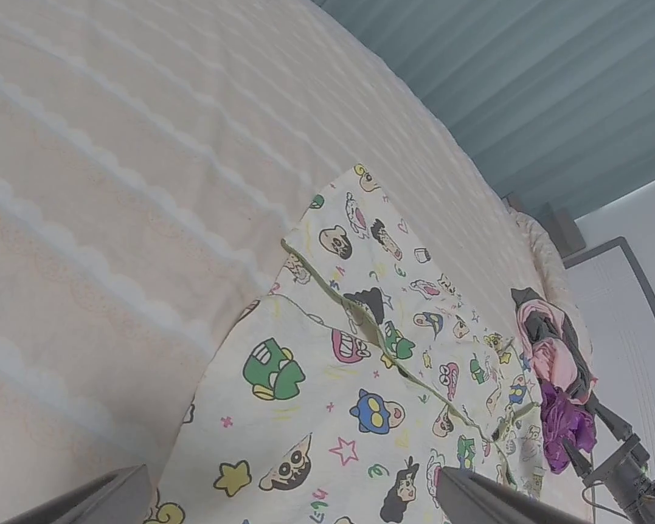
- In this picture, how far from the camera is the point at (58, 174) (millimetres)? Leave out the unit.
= 175
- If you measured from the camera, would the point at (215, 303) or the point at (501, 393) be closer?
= point at (215, 303)
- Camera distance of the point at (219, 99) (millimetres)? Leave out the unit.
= 335
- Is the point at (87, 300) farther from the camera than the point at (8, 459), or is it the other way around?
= point at (87, 300)
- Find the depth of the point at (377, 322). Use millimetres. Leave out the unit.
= 303
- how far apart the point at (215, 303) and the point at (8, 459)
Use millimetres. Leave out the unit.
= 158
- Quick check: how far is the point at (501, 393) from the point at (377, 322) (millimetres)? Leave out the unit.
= 312
